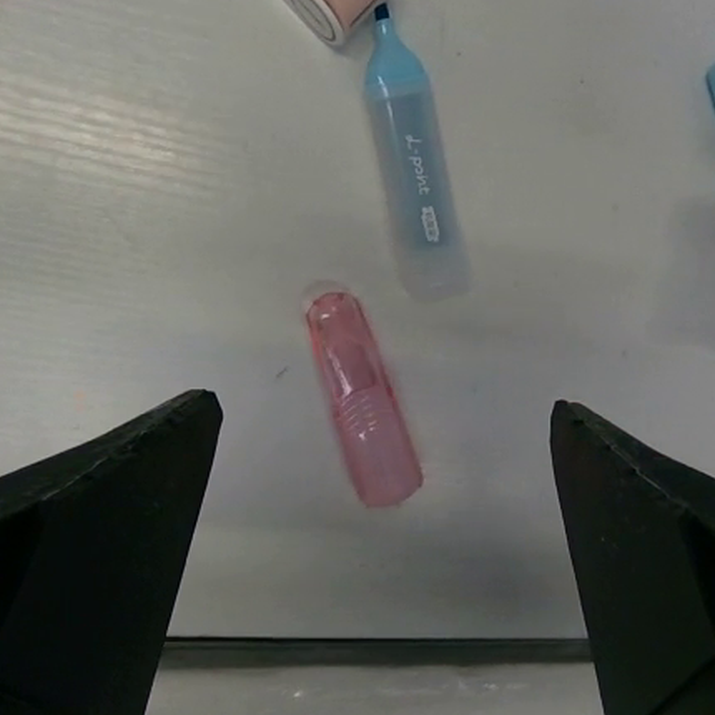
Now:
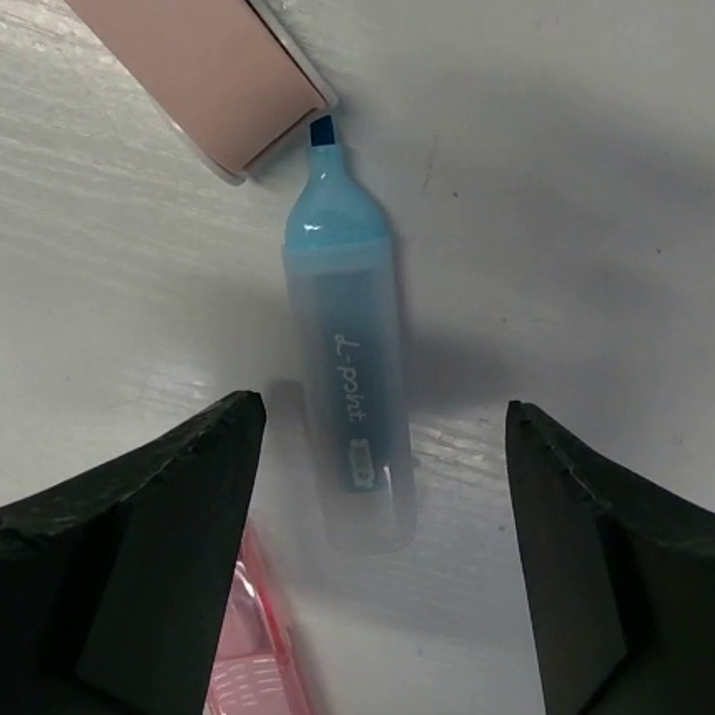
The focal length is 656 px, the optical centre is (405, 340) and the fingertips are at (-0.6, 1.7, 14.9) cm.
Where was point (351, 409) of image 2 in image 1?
[420, 186]
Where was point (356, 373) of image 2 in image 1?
[421, 160]
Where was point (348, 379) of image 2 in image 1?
[417, 165]
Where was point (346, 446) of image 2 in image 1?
[419, 212]
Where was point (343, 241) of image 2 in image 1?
[402, 76]
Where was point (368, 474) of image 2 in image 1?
[435, 232]
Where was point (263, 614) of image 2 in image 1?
[371, 357]
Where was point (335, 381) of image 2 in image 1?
[408, 168]
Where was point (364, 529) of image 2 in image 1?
[434, 276]
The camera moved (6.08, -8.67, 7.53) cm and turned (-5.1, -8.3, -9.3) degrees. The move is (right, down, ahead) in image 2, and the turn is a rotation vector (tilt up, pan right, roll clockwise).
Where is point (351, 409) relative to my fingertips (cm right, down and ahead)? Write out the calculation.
Match in image 1: (420, 186)
Lens distortion: small
Corrected for the turn = (420, 186) rotated by (5.1, 8.3, 9.3) degrees = (548, 132)
Disparity in y = 132 − 409 = -277 px
Pixels from centre = 132 − 340 = -208 px
Depth = (focal length × move down − pixels from centre × move ahead) / disparity = (656 × (-8.67) − (-208) × 7.53) / (-277) = (-5687.52 − (-1566.24)) / (-277) = -4121.28 / (-277) = 14.9 cm
Right of the camera = (x − centre x) × depth / focal length = (351 − 405) × 14.9 / 656 = -1.2 cm
Down from the camera = (y − centre y) × depth / focal length = (409 − 340) × 14.9 / 656 = 1.6 cm
From the fingertips = (right, down, depth) − fingertips = (-1.2, 1.6, 14.9) − (-0.6, 1.7, 14.9) = (-0.6, -0.1, 0.0) cm
Between the fingers? yes
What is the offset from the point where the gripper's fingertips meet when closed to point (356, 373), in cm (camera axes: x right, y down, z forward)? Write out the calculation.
Match in image 1: (421, 160)
Lens distortion: small
Corrected for the turn = (421, 160) rotated by (5.1, 8.3, 9.3) degrees = (554, 105)
Disparity in y = 105 − 373 = -268 px
Pixels from centre = 105 − 340 = -235 px
Depth = (focal length × move down − pixels from centre × move ahead) / disparity = (656 × (-8.67) − (-235) × 7.53) / (-268) = (-5687.52 − (-1769.55)) / (-268) = -3917.97 / (-268) = 14.6 cm
Right of the camera = (x − centre x) × depth / focal length = (356 − 405) × 14.6 / 656 = -1.1 cm
Down from the camera = (y − centre y) × depth / focal length = (373 − 340) × 14.6 / 656 = 0.7 cm
From the fingertips = (right, down, depth) − fingertips = (-1.1, 0.7, 14.6) − (-0.6, 1.7, 14.9) = (-0.5, -1.0, -0.3) cm
Between the fingers? yes
